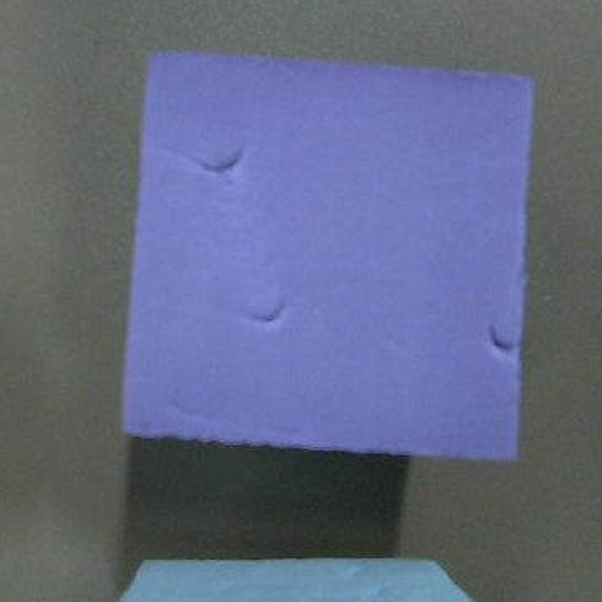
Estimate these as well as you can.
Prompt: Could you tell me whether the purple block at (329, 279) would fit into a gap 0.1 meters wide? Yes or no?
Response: Yes

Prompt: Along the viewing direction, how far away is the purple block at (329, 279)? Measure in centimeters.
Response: 12

